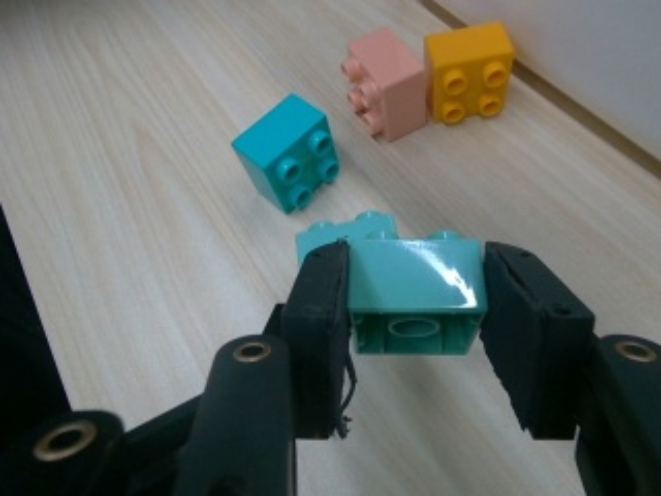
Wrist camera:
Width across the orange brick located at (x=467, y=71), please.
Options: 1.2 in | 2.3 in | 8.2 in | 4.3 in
1.2 in
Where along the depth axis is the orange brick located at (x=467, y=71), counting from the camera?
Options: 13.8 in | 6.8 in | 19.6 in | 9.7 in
6.8 in
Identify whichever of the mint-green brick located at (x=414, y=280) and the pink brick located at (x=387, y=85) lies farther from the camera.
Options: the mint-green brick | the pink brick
the pink brick
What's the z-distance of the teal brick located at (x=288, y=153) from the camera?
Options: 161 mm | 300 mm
161 mm
